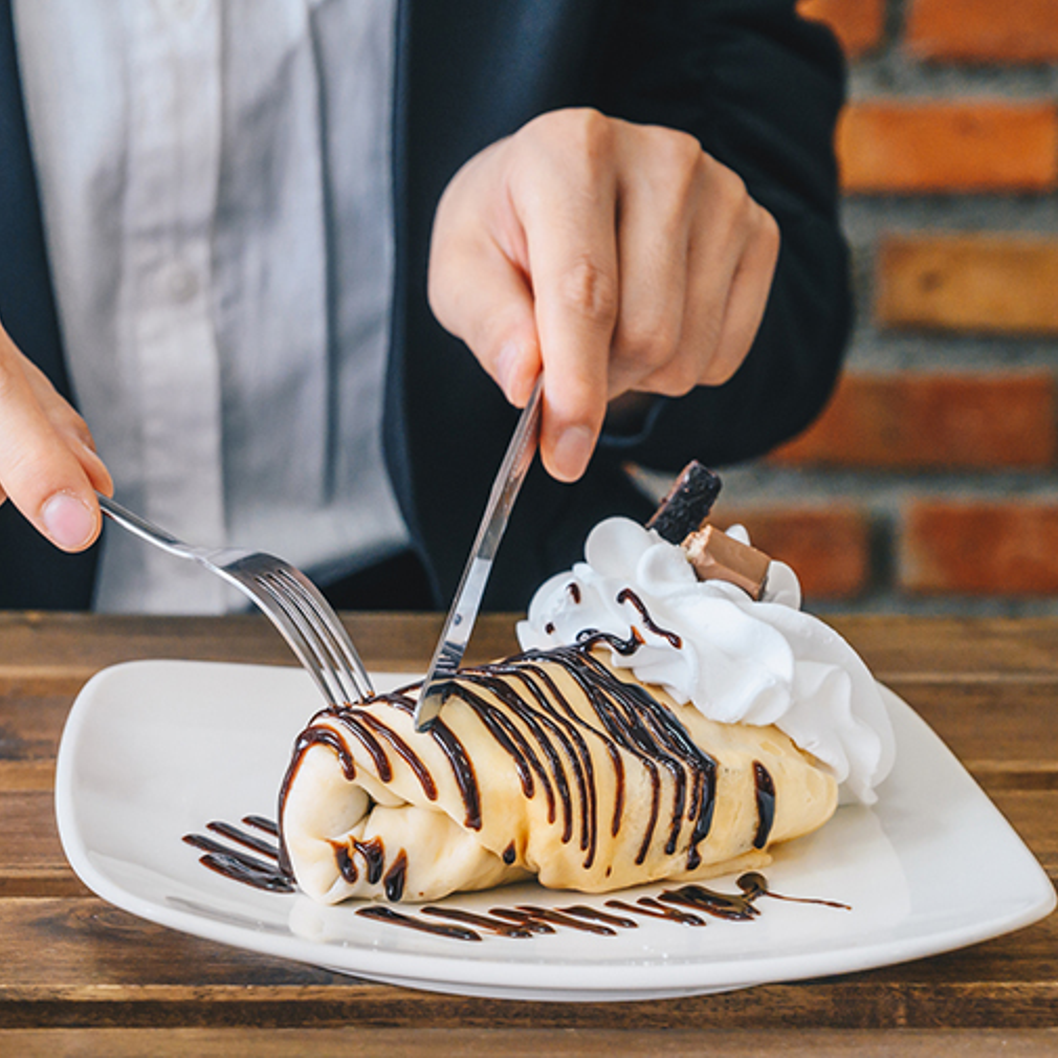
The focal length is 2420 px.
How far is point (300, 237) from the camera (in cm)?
93.2
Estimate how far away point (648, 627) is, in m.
0.676
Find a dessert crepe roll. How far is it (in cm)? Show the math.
Location: (537, 788)
Edges: (283, 801), (832, 776)
Apparent span = √((832 − 283)² + (801 − 776)²) = 550 px
True span ≈ 14.1 cm
Depth = focal length × true span ÷ apparent span = 2420 × 14.1 ÷ 550 = 62.0 cm
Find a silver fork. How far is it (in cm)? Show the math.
Location: (275, 606)
Edges: (101, 499), (373, 684)
Apparent span = √((373 − 101)² + (684 − 499)²) = 329 px
True span ≈ 9.2 cm
Depth = focal length × true span ÷ apparent span = 2420 × 9.2 ÷ 329 = 67.7 cm
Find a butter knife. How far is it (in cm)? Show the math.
Location: (478, 564)
Edges: (424, 728), (539, 380)
Apparent span = √((539 − 424)² + (728 − 380)²) = 367 px
True span ≈ 9.8 cm
Depth = focal length × true span ÷ apparent span = 2420 × 9.8 ÷ 367 = 64.6 cm
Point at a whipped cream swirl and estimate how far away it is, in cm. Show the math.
Location: (723, 646)
Edges: (572, 570), (895, 740)
Apparent span = √((895 − 572)² + (740 − 570)²) = 365 px
True span ≈ 10.2 cm
Depth = focal length × true span ÷ apparent span = 2420 × 10.2 ÷ 365 = 67.6 cm
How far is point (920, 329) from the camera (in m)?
1.253
